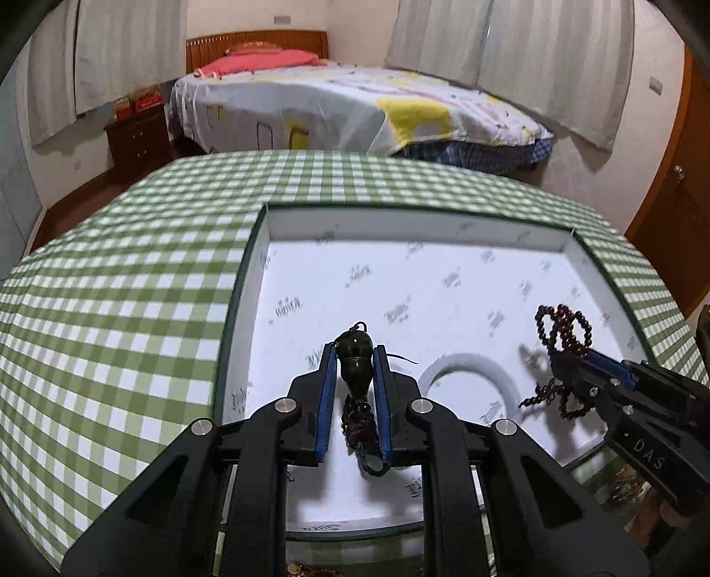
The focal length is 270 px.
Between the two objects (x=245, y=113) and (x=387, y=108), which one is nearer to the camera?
(x=387, y=108)

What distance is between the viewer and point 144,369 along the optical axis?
0.431 ft

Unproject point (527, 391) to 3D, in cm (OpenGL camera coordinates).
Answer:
(11.5, -7.0, -14.5)

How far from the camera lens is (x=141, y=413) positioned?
11.3 centimetres

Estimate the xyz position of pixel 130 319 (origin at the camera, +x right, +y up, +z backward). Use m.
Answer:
(-0.170, -0.025, -0.154)

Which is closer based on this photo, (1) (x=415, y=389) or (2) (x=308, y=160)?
(1) (x=415, y=389)

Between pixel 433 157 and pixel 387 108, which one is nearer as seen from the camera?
pixel 387 108

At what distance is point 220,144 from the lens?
938 millimetres

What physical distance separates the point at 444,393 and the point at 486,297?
0.092 m

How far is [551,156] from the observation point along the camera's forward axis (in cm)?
119.4

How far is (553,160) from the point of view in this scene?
47.37 inches

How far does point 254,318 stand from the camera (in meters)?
0.165

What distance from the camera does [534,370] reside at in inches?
6.14

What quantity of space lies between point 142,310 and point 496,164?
3.534 ft

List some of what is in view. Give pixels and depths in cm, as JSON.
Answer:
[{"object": "green checked tablecloth", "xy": [132, 289], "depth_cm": 17.2}, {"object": "dark pendant", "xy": [353, 355], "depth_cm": 11.7}, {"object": "white-lined tray", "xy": [399, 224], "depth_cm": 22.4}, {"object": "bed", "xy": [346, 102], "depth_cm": 42.9}]

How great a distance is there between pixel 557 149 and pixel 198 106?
2015mm

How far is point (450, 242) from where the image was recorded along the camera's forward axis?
0.240 metres

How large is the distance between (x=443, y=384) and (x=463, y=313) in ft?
0.196
